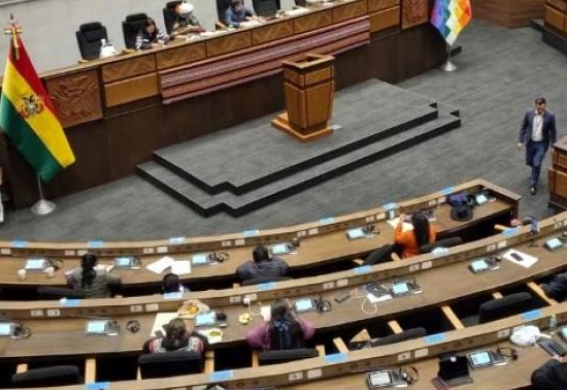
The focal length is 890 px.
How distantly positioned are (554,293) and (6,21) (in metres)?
7.25

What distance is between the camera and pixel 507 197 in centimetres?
779

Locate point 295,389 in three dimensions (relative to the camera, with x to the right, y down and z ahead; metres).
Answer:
(0.07, 1.14, 5.22)

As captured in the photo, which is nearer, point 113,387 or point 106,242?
point 113,387

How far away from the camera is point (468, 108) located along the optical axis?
11495 mm

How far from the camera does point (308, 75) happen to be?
9.88m

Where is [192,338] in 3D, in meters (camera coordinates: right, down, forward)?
(-0.58, 0.92, 5.76)

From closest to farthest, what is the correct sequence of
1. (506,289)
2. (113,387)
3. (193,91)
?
1. (113,387)
2. (506,289)
3. (193,91)

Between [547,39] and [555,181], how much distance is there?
589 cm

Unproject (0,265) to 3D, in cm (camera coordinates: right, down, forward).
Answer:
(-226, 57, 728)

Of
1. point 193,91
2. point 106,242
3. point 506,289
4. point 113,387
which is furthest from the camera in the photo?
point 193,91

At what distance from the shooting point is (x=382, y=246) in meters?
7.20

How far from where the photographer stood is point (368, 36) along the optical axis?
1171 cm

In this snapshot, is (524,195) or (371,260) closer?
(371,260)

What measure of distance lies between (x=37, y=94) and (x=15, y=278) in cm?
251

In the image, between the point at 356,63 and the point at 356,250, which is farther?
the point at 356,63

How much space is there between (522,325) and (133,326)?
8.52ft

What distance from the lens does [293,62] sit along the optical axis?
9.98 metres

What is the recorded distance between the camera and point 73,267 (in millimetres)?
7205

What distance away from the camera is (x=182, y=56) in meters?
10.1

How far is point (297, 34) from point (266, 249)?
14.7 feet

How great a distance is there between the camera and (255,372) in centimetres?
521

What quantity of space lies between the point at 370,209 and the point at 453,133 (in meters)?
2.88
